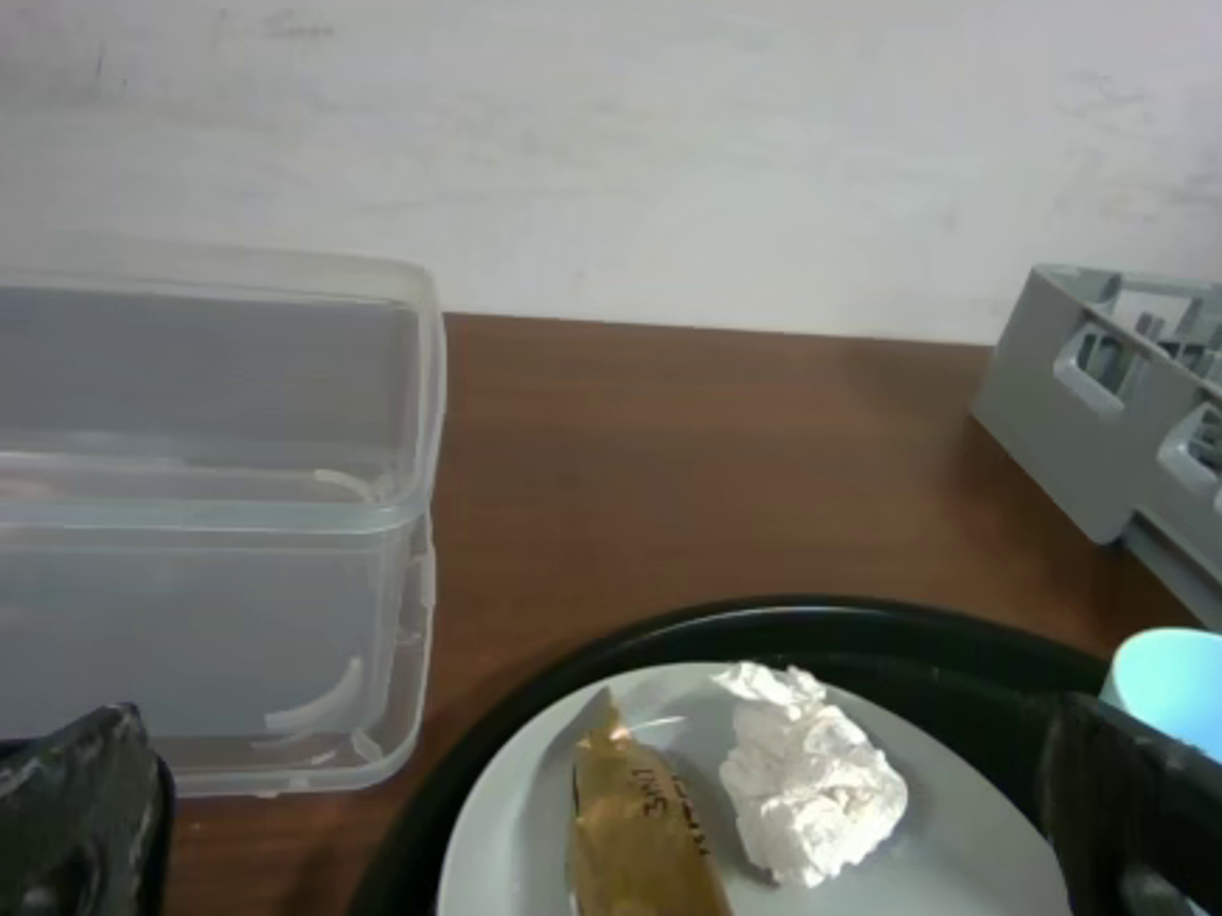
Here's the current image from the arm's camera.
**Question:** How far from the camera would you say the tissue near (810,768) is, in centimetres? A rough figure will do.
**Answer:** 27 centimetres.

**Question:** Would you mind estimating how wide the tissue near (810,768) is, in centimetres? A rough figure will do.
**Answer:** About 6 centimetres.

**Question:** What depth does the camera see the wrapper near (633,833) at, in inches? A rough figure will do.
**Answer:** Its depth is about 10 inches.

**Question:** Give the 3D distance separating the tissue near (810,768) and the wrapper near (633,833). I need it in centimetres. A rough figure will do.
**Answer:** About 6 centimetres, straight-line.

